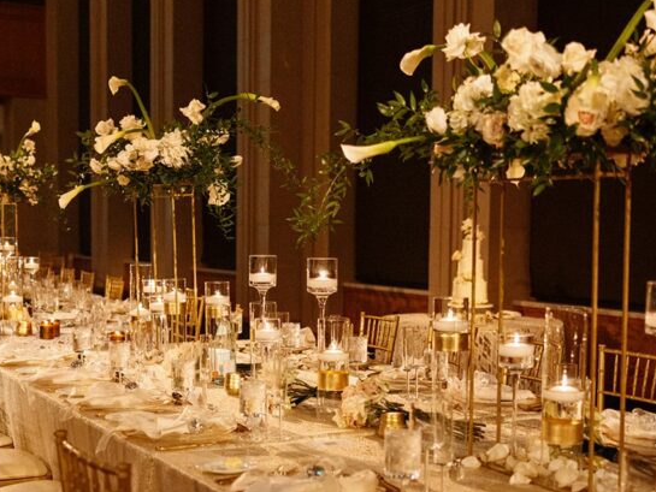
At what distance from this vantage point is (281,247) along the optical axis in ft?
29.6

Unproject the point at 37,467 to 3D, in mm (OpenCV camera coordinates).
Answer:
(-1151, 879, 4016)

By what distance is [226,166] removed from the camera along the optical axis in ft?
14.9

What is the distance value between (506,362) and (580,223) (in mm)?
4186

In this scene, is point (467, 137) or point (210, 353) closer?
point (467, 137)

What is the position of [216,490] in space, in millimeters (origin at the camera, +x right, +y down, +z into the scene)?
(-274, 597, 2472)

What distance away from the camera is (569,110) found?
2.17 m

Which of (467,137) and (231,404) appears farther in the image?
(231,404)

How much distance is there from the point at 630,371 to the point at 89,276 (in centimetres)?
522

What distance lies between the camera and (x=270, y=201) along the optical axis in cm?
896

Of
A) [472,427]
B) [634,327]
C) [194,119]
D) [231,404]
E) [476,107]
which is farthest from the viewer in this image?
[634,327]

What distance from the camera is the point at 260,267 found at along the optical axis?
421cm

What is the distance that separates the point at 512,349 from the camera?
269 centimetres

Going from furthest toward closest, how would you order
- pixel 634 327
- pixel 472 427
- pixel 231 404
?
pixel 634 327 → pixel 231 404 → pixel 472 427

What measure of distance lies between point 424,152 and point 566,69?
53 centimetres

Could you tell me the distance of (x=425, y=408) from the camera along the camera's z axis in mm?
3232

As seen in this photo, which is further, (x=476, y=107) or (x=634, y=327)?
(x=634, y=327)

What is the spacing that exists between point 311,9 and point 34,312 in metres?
3.96

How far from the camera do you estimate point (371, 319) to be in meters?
6.18

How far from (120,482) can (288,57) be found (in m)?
7.19

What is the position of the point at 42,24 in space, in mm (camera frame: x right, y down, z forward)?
(-3989, -3087, 14527)

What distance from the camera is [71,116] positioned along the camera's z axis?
14472mm

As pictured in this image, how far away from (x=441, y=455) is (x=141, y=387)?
1.74 meters
